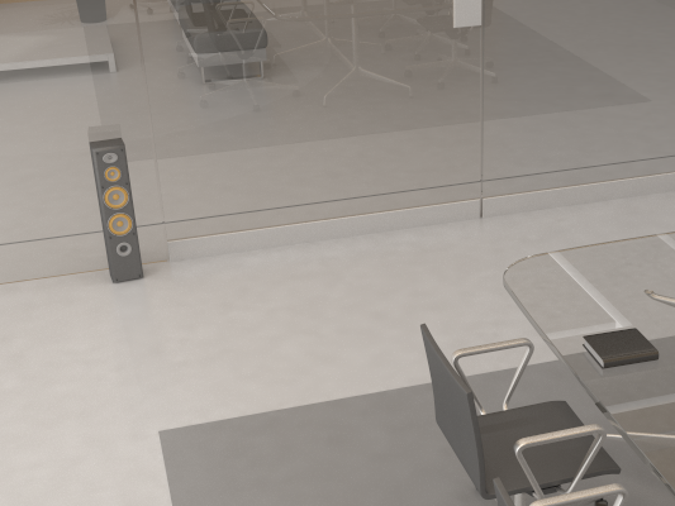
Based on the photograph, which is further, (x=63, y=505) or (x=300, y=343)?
(x=300, y=343)

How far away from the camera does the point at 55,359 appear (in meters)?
5.00

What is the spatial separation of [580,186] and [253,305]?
6.79 feet

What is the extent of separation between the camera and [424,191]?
6.06 m

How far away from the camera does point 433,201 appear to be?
6092mm

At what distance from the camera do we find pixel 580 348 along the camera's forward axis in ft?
11.2

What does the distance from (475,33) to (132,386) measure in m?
2.51

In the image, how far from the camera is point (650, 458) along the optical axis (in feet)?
9.49

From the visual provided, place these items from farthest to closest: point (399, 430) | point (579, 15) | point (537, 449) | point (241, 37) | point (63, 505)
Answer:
point (579, 15), point (241, 37), point (399, 430), point (63, 505), point (537, 449)

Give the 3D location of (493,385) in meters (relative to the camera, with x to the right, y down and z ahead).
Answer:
(0.65, 0.55, 4.61)

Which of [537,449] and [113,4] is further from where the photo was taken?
[113,4]

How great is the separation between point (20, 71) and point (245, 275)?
1419 millimetres

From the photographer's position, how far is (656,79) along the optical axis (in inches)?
241

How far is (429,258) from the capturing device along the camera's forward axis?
5753 millimetres

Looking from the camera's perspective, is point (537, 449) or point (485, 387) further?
point (485, 387)

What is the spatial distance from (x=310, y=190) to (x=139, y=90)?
1010 mm

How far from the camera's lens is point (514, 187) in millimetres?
6178

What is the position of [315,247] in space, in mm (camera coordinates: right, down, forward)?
(-111, -29, 5948)

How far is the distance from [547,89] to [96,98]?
91.7 inches

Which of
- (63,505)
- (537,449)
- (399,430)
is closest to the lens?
(537,449)

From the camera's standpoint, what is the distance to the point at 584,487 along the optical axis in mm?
3949

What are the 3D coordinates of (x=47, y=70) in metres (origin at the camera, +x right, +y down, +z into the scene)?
(-1.34, -0.85, 5.36)

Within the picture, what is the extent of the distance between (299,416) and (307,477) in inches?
16.0
